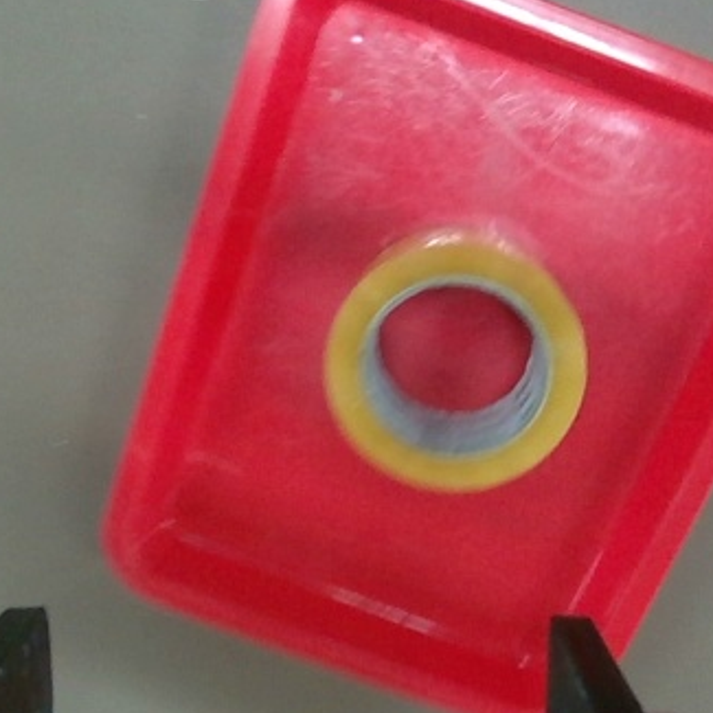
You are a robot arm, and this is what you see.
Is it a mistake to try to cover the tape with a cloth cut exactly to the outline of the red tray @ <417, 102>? no
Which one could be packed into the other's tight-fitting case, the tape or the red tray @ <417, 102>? the tape
